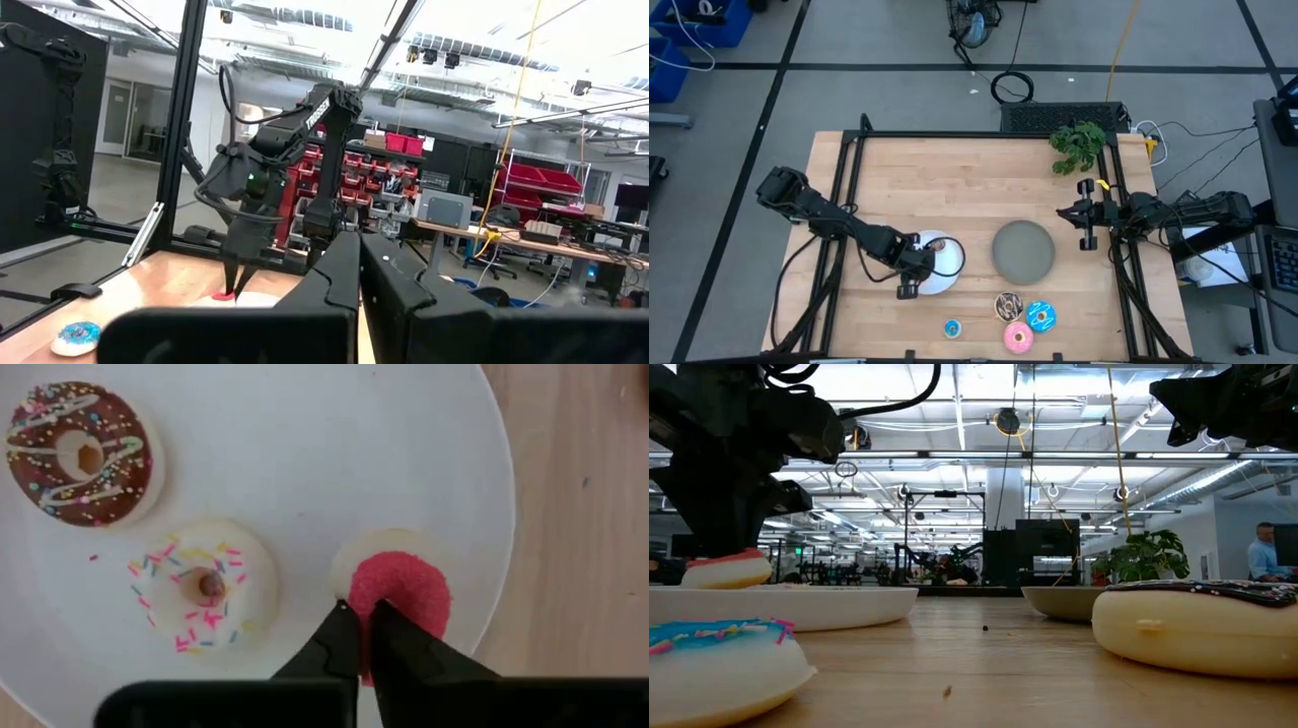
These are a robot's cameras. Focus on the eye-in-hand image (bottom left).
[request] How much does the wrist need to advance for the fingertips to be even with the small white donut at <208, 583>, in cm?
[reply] 1.0
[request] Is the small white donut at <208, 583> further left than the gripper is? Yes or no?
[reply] yes
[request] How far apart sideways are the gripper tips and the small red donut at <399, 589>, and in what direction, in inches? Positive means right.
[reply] 0.5
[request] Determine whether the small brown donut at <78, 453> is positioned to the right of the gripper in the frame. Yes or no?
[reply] no
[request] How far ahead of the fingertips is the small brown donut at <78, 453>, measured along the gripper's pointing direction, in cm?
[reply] 1.6
